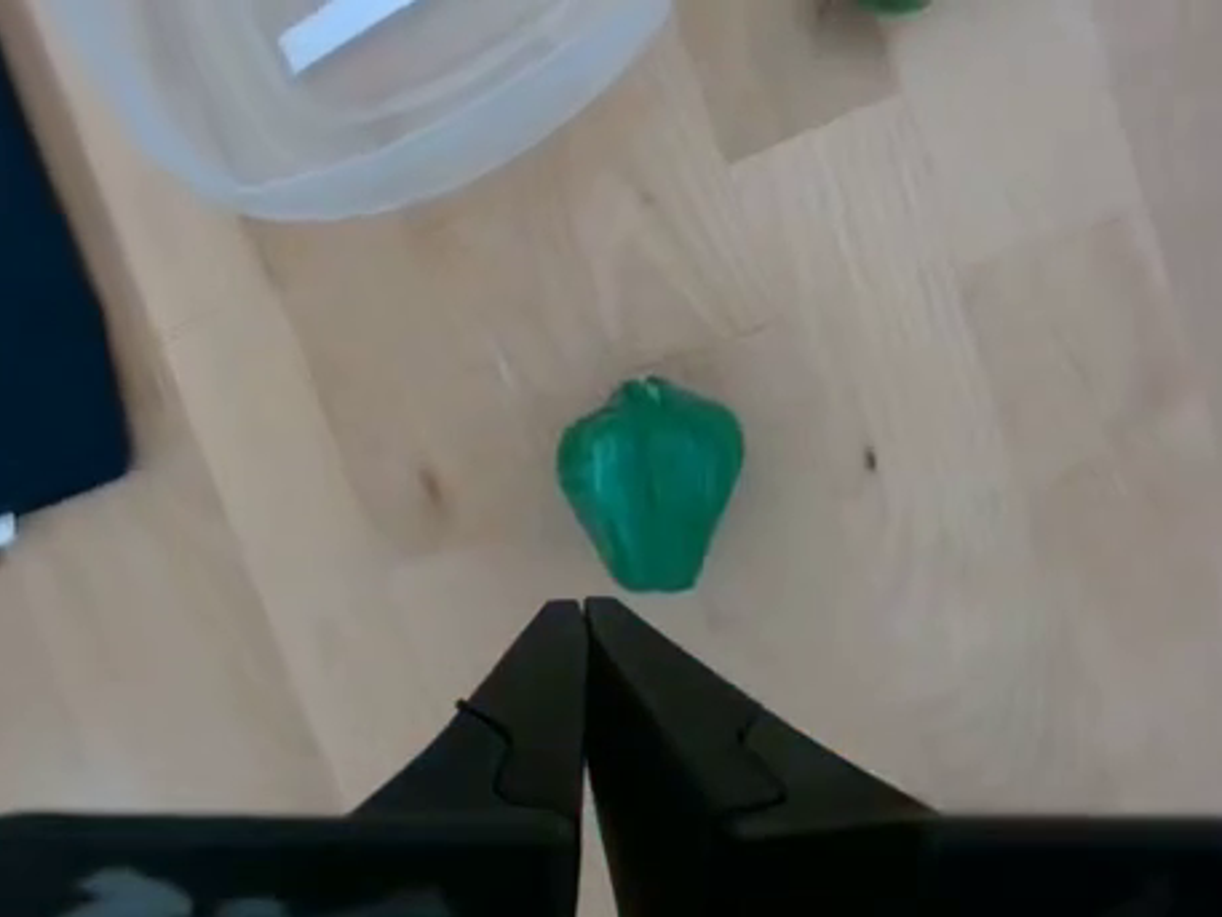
How much is the width of the dark green toy pepper seen at (653, 455)? Roughly is fine. about 0.05 meters
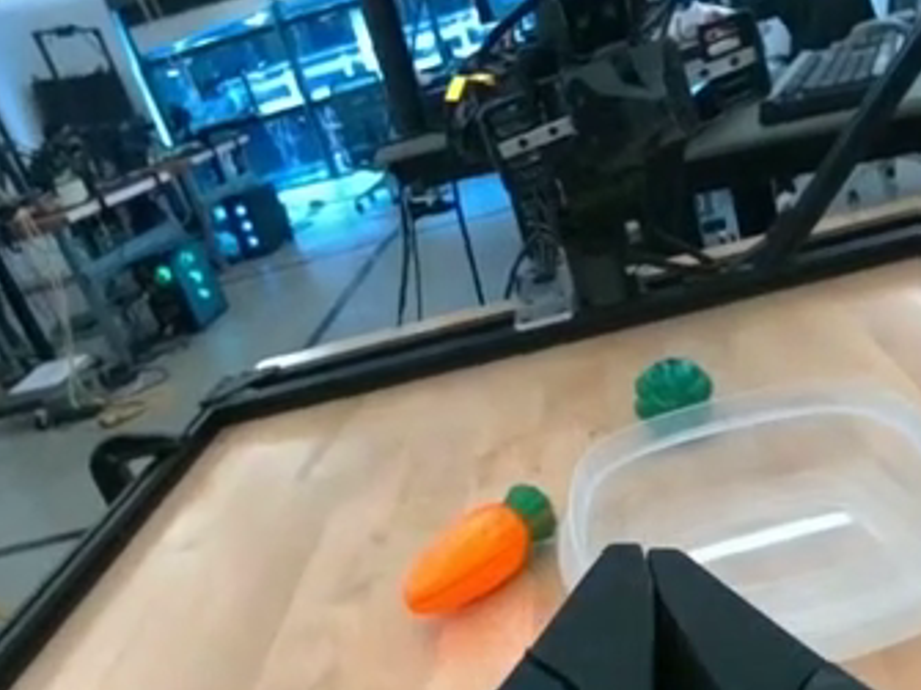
How much is the width of the toy carrot seen at (476, 553)? Roughly is fine. about 0.04 meters
